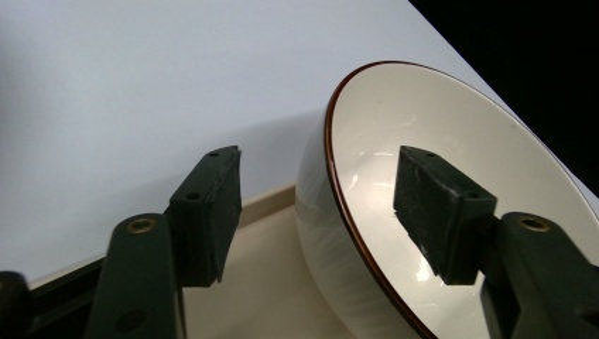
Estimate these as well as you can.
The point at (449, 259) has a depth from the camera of 3.0 inches.
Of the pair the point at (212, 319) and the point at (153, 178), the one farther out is the point at (153, 178).
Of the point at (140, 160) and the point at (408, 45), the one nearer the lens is the point at (140, 160).
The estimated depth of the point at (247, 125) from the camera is 6.5 inches.
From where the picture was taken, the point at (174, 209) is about 2.8 inches away.
